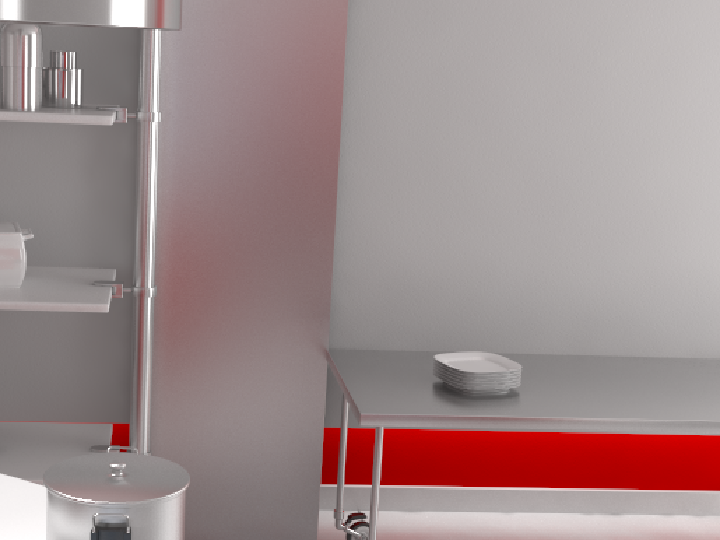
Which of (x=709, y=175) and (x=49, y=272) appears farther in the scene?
(x=709, y=175)

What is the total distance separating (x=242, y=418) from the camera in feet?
13.1

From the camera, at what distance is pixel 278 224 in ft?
12.8

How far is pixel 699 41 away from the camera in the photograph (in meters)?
4.07

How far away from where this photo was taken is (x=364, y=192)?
13.1ft

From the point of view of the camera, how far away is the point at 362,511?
4.48m

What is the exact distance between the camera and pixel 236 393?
3972 mm

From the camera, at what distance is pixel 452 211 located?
404cm

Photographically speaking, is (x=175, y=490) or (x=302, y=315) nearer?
(x=175, y=490)

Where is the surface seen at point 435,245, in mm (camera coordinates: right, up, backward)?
(242, 78, -4054)

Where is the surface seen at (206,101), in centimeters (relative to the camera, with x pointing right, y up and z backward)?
(-47, 52, -379)

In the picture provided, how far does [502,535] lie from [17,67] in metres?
2.31

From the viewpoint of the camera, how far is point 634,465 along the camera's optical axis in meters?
4.64

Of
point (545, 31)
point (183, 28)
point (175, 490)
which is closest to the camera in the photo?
point (175, 490)

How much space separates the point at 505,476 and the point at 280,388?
1.05 metres

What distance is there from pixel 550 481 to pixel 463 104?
1487 millimetres

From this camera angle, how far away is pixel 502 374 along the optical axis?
362cm

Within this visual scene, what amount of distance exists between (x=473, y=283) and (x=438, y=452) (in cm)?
75

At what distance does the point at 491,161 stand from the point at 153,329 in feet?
4.01

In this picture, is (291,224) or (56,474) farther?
(291,224)

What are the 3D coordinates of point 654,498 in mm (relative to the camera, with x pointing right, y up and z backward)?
(1085, -845, -4653)

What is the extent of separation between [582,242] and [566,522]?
107cm

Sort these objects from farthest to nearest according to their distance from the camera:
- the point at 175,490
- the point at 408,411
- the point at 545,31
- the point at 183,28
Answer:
the point at 545,31 → the point at 183,28 → the point at 408,411 → the point at 175,490
